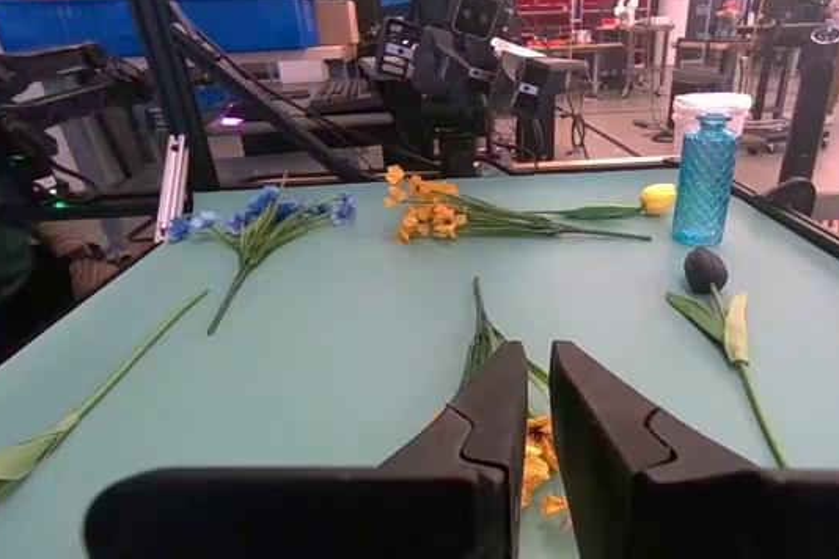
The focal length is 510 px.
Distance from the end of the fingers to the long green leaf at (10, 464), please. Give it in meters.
about 0.359 meters
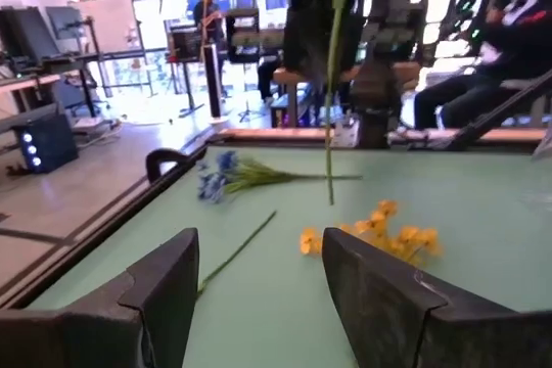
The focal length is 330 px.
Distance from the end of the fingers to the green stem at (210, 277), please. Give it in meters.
about 0.297 meters
